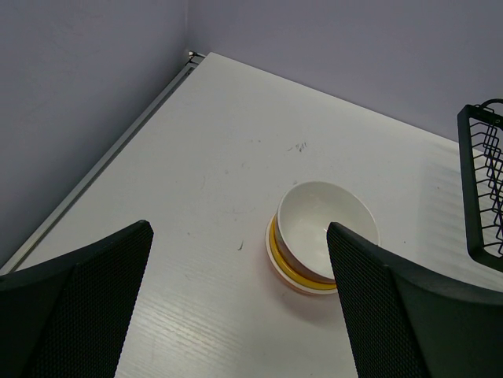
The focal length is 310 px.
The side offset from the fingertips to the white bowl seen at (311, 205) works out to 7.6 cm right.
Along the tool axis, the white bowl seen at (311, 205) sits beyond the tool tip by 13.6 cm.
